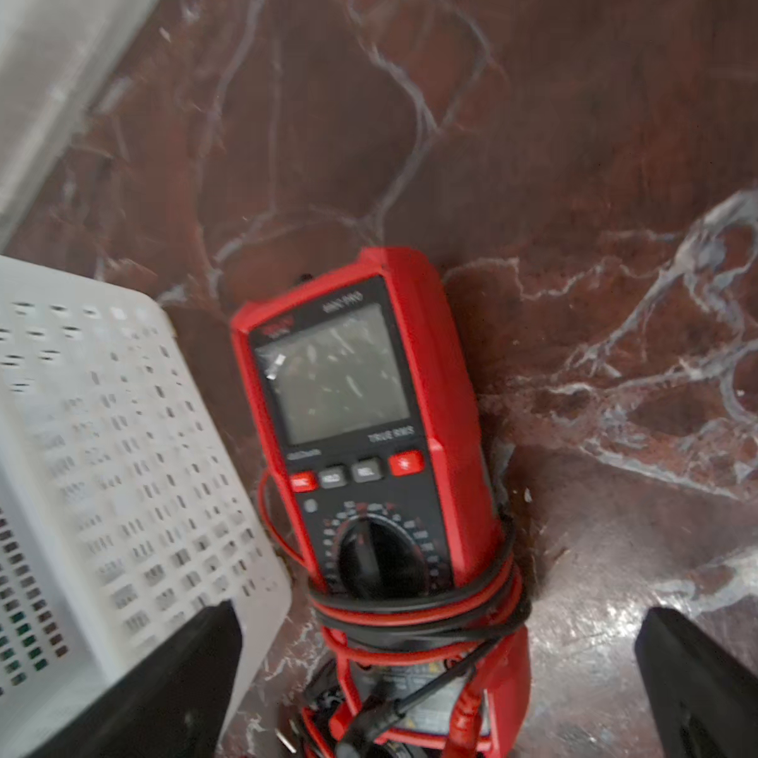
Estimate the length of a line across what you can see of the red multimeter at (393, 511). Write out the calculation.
Actual span ~ 7.9 cm
Edges: (296, 534), (489, 490)
Span in the image = sqrt((489 - 296)**2 + (534 - 490)**2) = 198 px
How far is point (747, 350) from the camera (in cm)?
14.2
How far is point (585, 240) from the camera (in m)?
0.154
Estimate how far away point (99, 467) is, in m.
0.169
